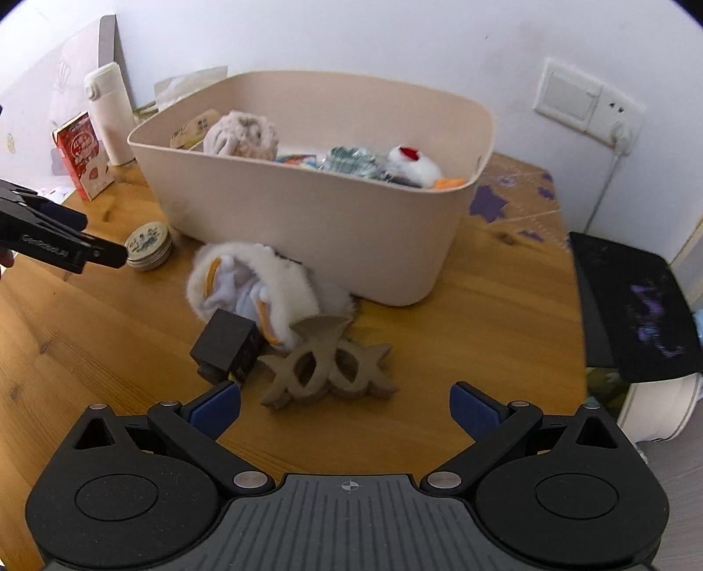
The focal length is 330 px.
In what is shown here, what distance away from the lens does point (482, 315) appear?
25.5 cm

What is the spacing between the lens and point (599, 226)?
0.430m

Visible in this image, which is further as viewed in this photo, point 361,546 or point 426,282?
point 426,282

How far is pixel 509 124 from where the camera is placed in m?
0.388

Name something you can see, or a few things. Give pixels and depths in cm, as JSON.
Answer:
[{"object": "white plush toy", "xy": [251, 286], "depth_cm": 21.9}, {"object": "round tin", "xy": [148, 245], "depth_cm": 27.0}, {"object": "small black box", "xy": [224, 343], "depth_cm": 20.1}, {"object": "beige bin", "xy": [317, 220], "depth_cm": 19.2}, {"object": "tan wooden cut-out", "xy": [325, 365], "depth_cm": 19.6}, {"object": "wall socket", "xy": [589, 101], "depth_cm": 29.7}]

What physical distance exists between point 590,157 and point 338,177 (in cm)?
46.1

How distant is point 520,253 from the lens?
301 millimetres

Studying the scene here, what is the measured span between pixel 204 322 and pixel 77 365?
0.136 m

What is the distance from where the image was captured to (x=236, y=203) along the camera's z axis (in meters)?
0.205

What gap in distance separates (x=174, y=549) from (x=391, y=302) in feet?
0.724

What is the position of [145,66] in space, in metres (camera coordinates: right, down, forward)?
(-0.423, -0.503, 0.434)

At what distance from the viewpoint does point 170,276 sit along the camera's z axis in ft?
0.899

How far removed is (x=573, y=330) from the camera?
0.815 feet

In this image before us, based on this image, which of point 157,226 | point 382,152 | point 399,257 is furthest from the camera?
point 382,152

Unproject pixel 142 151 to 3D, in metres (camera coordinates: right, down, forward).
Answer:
(-0.166, -0.126, 0.201)

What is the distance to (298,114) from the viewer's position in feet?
1.116

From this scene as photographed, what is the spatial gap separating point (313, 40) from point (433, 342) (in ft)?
1.522

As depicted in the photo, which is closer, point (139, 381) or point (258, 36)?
point (139, 381)
